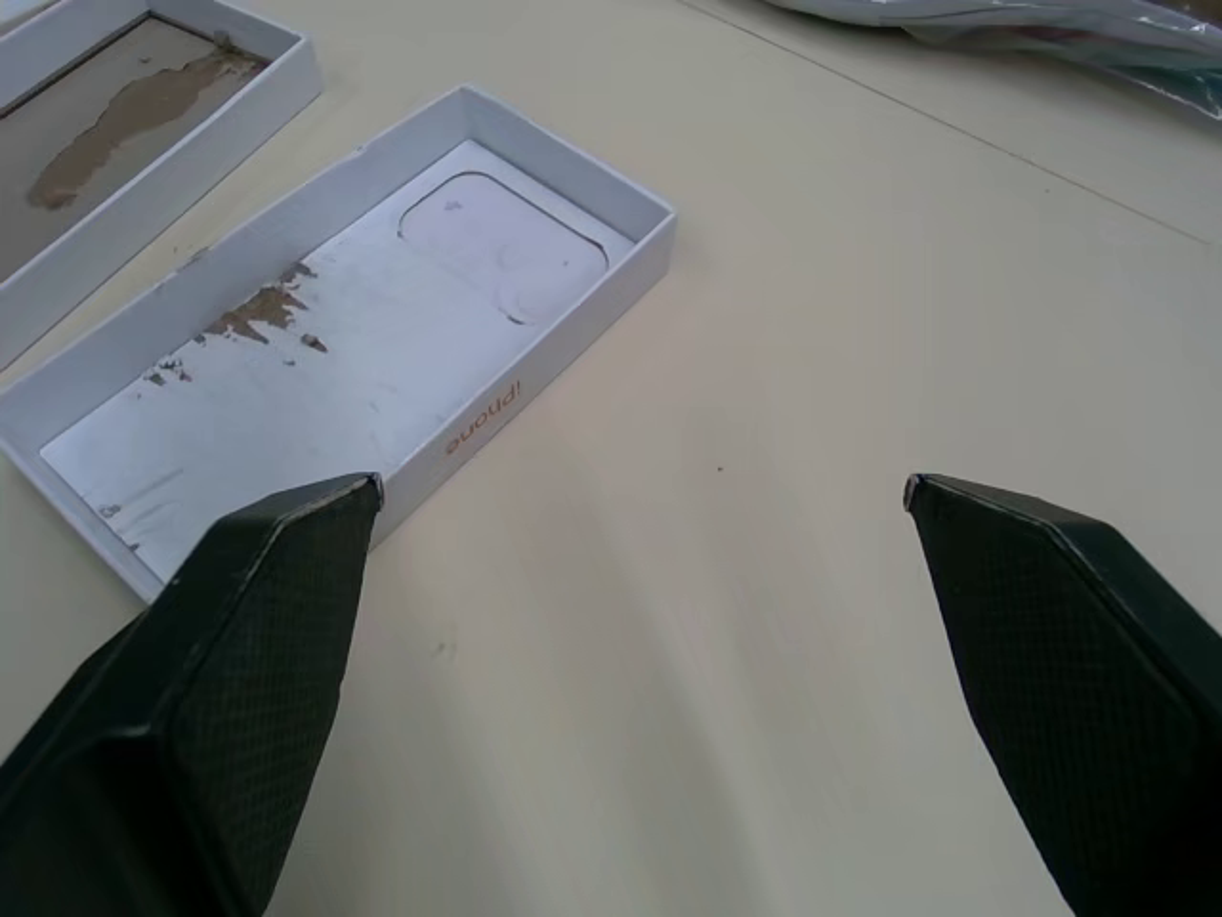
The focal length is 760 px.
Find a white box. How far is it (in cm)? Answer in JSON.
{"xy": [367, 329], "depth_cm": 24.8}
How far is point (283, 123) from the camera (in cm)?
30.1
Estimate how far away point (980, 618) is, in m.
0.084
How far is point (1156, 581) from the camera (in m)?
0.066
